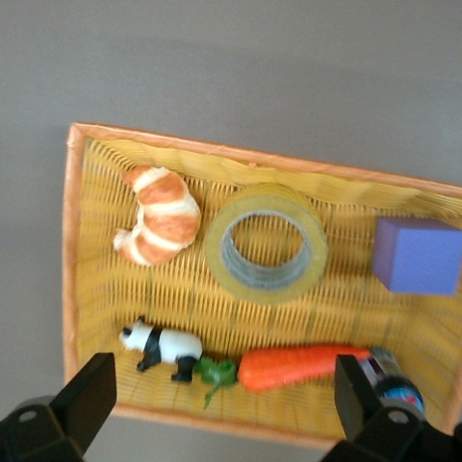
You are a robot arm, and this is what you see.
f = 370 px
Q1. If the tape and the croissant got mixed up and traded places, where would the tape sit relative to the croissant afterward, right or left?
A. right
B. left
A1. B

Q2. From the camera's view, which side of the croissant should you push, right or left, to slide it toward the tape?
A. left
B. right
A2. A

